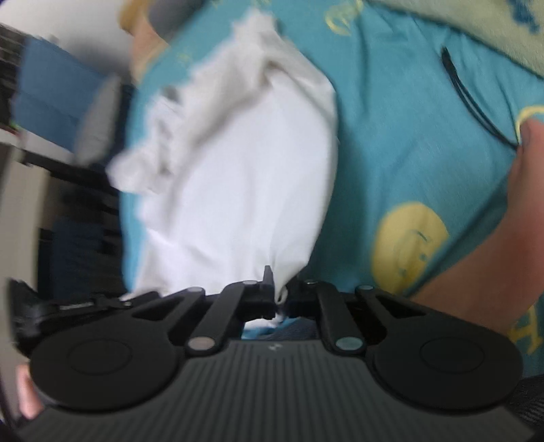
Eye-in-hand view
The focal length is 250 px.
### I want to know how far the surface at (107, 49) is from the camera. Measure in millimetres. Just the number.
802

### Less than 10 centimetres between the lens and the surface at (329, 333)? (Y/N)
Y

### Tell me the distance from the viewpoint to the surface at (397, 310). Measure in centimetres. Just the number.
7.6

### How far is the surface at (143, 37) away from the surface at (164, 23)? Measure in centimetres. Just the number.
11.3

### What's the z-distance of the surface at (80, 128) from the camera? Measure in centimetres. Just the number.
102.2

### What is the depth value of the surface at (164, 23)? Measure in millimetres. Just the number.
512

